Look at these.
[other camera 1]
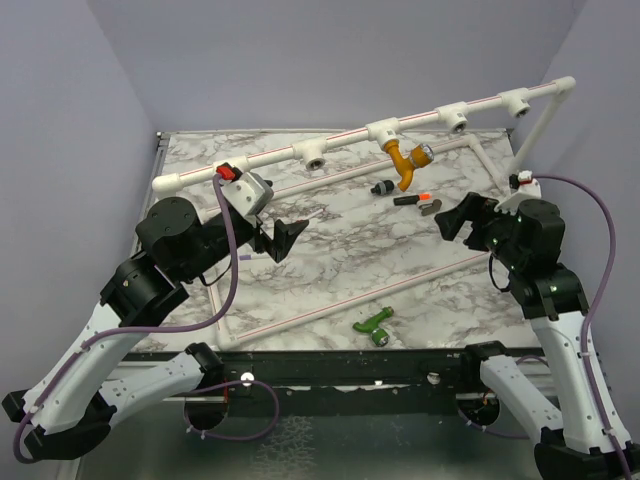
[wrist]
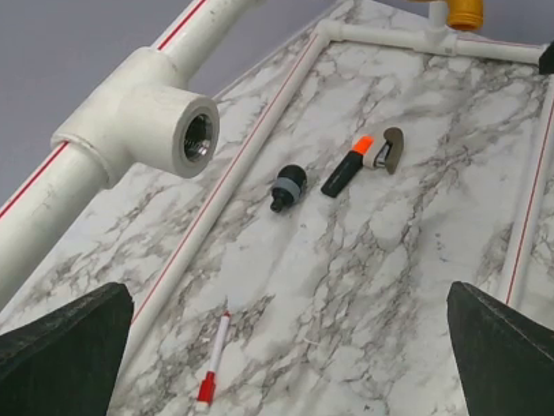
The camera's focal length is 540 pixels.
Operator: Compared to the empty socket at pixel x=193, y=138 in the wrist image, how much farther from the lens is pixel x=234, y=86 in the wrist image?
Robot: Approximately 25.3 in.
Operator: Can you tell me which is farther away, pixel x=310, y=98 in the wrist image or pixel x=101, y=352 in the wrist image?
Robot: I think pixel x=310, y=98 in the wrist image.
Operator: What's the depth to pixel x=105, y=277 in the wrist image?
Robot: Close to 27.2 in.
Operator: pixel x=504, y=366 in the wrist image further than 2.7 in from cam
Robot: Yes.
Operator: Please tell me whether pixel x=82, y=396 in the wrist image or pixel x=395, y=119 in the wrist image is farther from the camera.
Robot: It's pixel x=395, y=119 in the wrist image.
